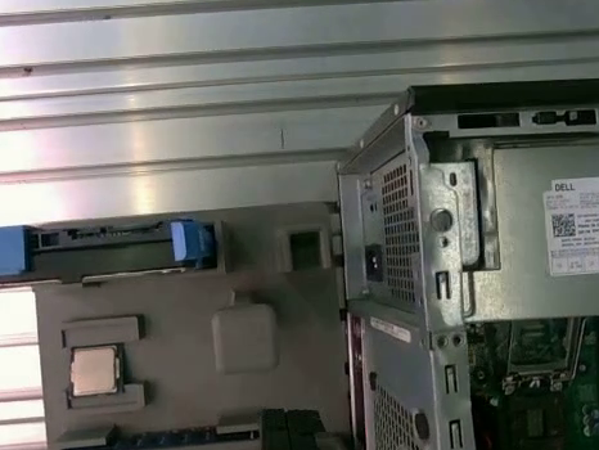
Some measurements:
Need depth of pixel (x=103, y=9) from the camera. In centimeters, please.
37.8 centimeters
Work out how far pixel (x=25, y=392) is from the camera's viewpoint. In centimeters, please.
35.3 centimeters
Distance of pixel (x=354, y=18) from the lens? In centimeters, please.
39.8 centimeters
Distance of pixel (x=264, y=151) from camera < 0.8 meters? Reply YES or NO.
YES
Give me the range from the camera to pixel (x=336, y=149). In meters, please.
0.389 meters
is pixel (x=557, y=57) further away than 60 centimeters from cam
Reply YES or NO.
NO
